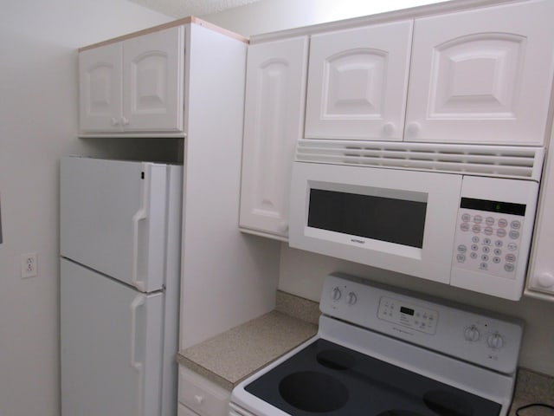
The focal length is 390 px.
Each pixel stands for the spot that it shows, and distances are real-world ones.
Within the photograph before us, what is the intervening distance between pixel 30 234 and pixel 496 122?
6.66 ft

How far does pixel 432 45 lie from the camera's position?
47.9 inches

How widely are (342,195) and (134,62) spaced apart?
1041 mm

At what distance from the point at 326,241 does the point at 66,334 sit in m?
1.43

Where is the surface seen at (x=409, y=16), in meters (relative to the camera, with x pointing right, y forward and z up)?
(0.43, 1.27, 0.62)

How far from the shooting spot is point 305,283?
200 centimetres

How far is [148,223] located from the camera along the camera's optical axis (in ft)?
4.89

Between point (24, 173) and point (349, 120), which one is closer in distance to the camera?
point (349, 120)

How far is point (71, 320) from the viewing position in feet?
6.27

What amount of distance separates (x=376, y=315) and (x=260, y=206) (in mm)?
675

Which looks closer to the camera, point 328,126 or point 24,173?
point 328,126

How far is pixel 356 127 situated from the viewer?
4.56 feet

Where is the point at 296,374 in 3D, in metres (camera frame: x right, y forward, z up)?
(0.07, 1.49, -0.64)

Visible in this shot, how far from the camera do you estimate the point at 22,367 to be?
194 cm

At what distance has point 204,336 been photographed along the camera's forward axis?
1.70 meters

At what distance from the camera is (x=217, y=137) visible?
1602 mm

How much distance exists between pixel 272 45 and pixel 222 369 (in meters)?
1.29

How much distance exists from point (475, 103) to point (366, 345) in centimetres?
105

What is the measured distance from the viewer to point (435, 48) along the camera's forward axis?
3.98ft

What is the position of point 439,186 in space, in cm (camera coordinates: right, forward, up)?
(49, 119, 6)
